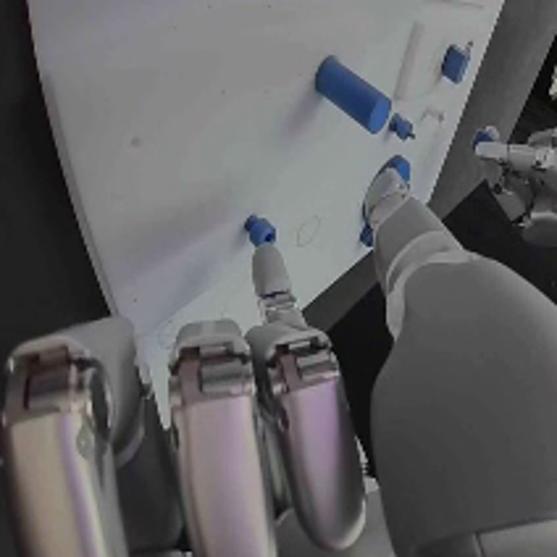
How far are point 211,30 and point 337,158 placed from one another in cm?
12.5

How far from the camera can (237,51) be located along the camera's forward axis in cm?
13.2

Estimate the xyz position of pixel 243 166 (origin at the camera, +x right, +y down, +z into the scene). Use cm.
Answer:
(-1.8, -4.2, 16.7)

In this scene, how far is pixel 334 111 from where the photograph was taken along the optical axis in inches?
7.44

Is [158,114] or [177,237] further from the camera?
[177,237]

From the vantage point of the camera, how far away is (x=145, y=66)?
0.111 m

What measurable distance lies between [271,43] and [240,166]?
0.156ft

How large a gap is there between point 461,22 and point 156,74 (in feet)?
0.823

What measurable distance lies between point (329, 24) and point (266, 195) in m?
0.078

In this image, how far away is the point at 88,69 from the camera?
0.099 meters

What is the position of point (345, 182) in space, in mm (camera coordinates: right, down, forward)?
(49, -59, 261)

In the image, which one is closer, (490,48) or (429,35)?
(429,35)

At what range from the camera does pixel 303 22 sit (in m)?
0.145

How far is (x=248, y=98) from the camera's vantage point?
5.80 inches

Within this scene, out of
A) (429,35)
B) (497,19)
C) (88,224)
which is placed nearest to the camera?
(88,224)

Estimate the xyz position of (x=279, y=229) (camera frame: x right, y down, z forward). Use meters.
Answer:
(0.001, -0.024, 0.219)

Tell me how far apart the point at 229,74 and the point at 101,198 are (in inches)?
2.43

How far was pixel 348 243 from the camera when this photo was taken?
0.329 metres

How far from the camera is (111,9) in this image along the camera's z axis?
0.095m

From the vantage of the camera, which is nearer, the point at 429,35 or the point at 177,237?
the point at 177,237

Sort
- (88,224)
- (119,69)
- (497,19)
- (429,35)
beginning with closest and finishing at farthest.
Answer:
(119,69)
(88,224)
(429,35)
(497,19)

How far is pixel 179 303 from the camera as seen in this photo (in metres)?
0.184
